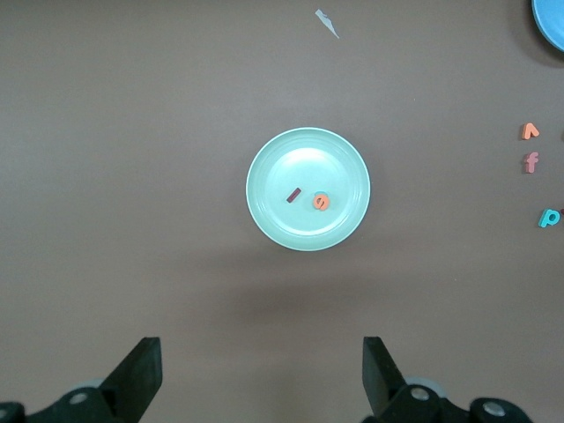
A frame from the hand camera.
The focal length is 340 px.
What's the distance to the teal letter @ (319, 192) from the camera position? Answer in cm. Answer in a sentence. The z-distance from the camera to the teal letter @ (319, 192) is 56.0 centimetres.
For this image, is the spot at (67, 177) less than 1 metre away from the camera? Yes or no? Yes.
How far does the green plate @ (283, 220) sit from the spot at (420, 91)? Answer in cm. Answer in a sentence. The spot at (420, 91) and the green plate @ (283, 220) are 30.4 centimetres apart.
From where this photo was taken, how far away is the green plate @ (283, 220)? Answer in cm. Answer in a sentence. In this image, the depth of the green plate @ (283, 220) is roughly 56.7 centimetres.
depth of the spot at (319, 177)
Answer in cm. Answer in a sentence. The estimated depth of the spot at (319, 177) from the camera is 55.8 centimetres.
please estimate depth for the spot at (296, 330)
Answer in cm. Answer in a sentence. The spot at (296, 330) sits 59.6 centimetres from the camera.
